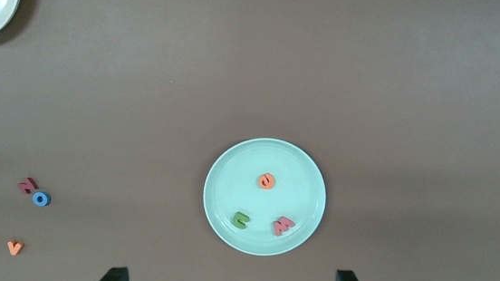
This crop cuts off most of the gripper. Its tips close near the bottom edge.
Question: Give the lateral move that would center the gripper on the blue plate at <233, 191>. Report lengths in millimeters.
Answer: left 28

Question: The blue plate at <233, 191>: still ahead of the fingertips after they advance 550 mm in the direction they face? True or false?
Answer: False

